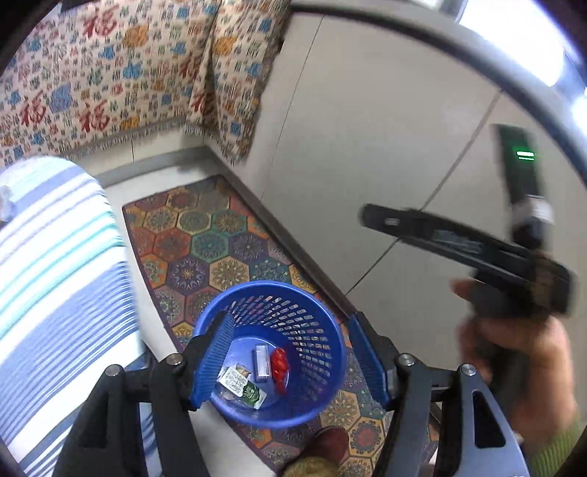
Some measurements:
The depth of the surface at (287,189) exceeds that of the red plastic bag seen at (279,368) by 7.3 in.
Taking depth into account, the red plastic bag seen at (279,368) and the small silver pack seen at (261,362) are 1.7 in apart.
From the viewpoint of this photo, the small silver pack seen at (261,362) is 18.2 in away.
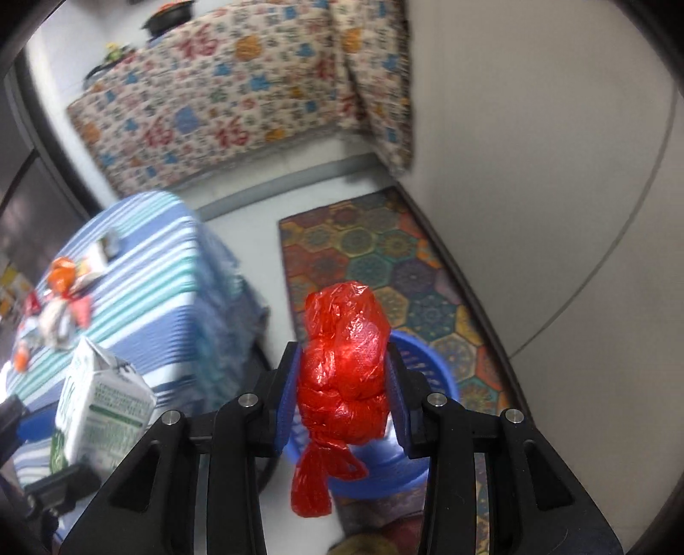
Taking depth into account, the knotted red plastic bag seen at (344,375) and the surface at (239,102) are 34.7 in apart.
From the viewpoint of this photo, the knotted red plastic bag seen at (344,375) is 4.0 in away.
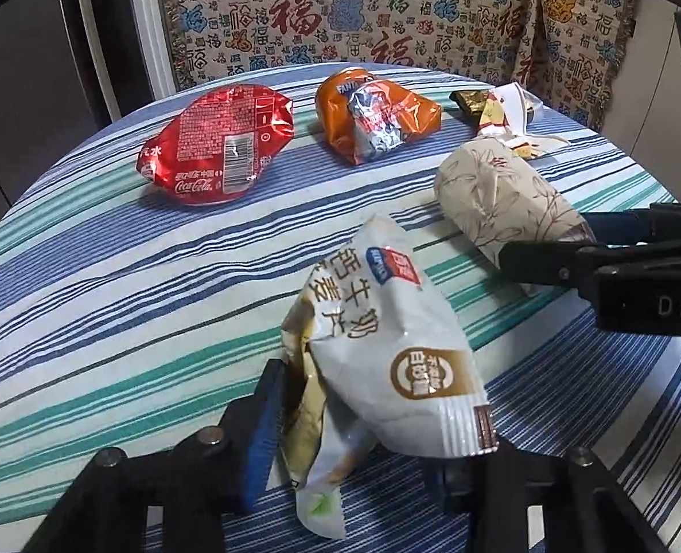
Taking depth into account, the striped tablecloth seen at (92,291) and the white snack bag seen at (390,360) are 6.6 in apart.
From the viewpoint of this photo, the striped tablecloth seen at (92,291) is 6.1 in away.
